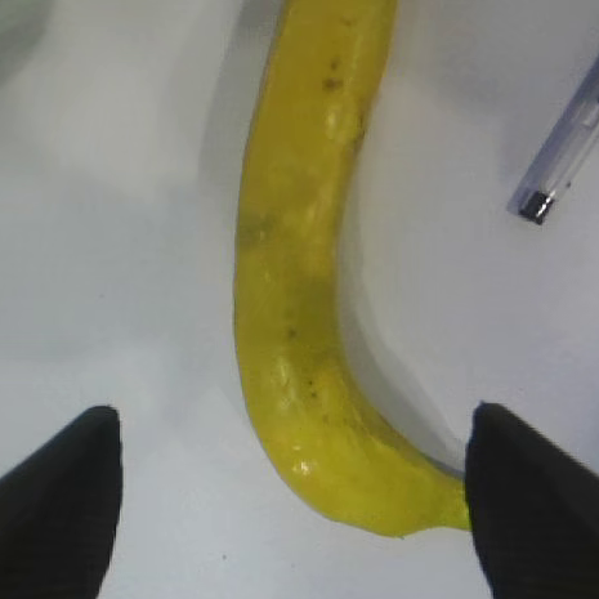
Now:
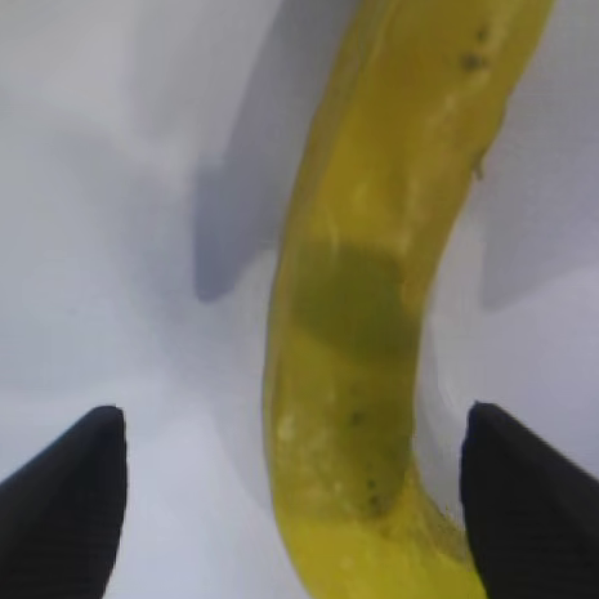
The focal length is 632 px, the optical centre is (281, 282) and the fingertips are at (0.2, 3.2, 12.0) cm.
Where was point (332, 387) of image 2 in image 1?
[273, 317]
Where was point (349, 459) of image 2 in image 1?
[291, 364]
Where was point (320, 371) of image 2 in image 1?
[263, 303]
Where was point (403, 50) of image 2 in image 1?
[287, 82]
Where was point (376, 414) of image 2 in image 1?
[306, 328]
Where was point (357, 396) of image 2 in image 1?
[291, 317]
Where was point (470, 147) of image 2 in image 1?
[342, 139]
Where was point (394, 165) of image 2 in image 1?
[292, 156]
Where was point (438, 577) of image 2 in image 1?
[374, 457]
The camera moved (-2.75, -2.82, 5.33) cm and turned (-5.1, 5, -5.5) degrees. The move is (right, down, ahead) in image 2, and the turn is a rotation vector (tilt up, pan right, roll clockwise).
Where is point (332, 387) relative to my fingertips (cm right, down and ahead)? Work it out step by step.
Match in image 1: (273, 317)
Lens distortion: small
Corrected for the turn = (273, 317) rotated by (5.1, -5, 5.5) degrees = (217, 257)
Shift in y = 257 - 387 = -130 px
Pixels from centre = 257 - 282 = -25 px
Depth = (focal length * move down - pixels from centre * move ahead) / shift = (632 * (-2.82) - (-25) * 5.33) / (-130) = (-1782.24 - (-133.25)) / (-130) = -1648.99 / (-130) = 12.7 cm
Right of the camera = (x - centre x) * depth / focal length = (332 - 281) * 12.7 / 632 = 1.0 cm
Down from the camera = (y - centre y) * depth / focal length = (387 - 282) * 12.7 / 632 = 2.1 cm
Offset = (right, down, depth) - fingertips = (1.0, 2.1, 12.7) - (0.2, 3.2, 12.0) = (0.8, -1.1, 0.7) cm
Between the fingers? maybe
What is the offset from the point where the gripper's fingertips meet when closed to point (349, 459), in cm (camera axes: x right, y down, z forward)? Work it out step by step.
Match in image 1: (291, 364)
Lens distortion: small
Corrected for the turn = (291, 364) rotated by (5.1, -5, 5.5) degrees = (231, 305)
Shift in y = 305 - 459 = -154 px
Pixels from centre = 305 - 282 = 23 px
Depth = (focal length * move down - pixels from centre * move ahead) / shift = (632 * (-2.82) - 23 * 5.33) / (-154) = (-1782.24 - 122.59) / (-154) = -1904.83 / (-154) = 12.4 cm
Right of the camera = (x - centre x) * depth / focal length = (349 - 281) * 12.4 / 632 = 1.3 cm
Down from the camera = (y - centre y) * depth / focal length = (459 - 282) * 12.4 / 632 = 3.5 cm
Offset = (right, down, depth) - fingertips = (1.3, 3.5, 12.4) - (0.2, 3.2, 12.0) = (1.1, 0.3, 0.4) cm
Between the fingers? yes
